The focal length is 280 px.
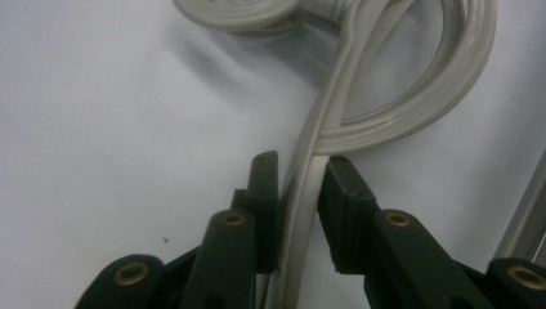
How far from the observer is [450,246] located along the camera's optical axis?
0.402 ft

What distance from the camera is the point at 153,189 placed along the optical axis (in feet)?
0.434

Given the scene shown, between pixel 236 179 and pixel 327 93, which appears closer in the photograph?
pixel 327 93

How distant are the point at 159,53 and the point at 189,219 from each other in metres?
0.089

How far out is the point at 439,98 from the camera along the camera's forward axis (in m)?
0.113

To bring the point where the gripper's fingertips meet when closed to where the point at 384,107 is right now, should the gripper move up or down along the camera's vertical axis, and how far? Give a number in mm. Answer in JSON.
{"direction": "up", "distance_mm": 22}

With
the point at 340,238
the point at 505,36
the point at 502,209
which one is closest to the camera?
the point at 340,238

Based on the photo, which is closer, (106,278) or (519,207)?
(106,278)

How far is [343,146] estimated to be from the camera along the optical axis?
0.292 feet

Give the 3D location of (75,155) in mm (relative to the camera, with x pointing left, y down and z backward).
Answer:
(97, 0, -137)

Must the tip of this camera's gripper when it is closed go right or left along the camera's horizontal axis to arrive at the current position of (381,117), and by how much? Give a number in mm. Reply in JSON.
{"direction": "right", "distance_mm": 29}

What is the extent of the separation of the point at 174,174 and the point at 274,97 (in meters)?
0.062

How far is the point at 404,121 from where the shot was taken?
111 millimetres

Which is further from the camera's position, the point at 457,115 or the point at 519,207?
the point at 457,115

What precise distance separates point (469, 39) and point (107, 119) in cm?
17.1

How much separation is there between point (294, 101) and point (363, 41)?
54 mm

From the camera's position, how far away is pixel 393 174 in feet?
0.430

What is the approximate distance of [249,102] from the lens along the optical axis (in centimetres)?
14.1

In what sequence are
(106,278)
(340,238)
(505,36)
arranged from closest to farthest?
1. (106,278)
2. (340,238)
3. (505,36)

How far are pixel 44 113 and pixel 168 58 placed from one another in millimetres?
69

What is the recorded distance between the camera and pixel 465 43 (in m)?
0.117

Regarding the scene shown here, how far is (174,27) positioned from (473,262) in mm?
185

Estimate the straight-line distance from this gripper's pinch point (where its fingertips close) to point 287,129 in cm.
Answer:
3.2

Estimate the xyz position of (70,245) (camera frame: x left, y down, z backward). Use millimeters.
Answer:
(93, 42, -127)

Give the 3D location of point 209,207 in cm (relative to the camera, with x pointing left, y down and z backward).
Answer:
(2.9, 2.5, -13.0)

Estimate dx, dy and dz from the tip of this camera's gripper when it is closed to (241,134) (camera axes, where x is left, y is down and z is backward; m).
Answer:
(0.024, -0.016, -0.025)

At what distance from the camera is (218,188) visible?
0.432ft
